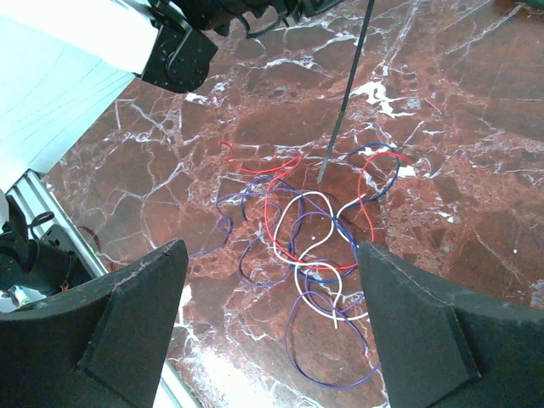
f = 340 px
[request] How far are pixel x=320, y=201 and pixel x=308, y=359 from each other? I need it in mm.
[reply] Pixel x=320, y=201 and pixel x=308, y=359 are 166 millimeters apart.
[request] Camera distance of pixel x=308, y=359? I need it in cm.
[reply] The camera sees pixel x=308, y=359 at a depth of 31 centimeters.
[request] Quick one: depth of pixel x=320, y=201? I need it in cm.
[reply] The camera sees pixel x=320, y=201 at a depth of 38 centimeters.
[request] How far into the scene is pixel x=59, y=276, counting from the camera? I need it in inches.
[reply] The depth of pixel x=59, y=276 is 18 inches.
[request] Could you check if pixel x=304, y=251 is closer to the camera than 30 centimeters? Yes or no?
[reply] No.
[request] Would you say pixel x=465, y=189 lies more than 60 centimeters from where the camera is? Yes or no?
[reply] No.
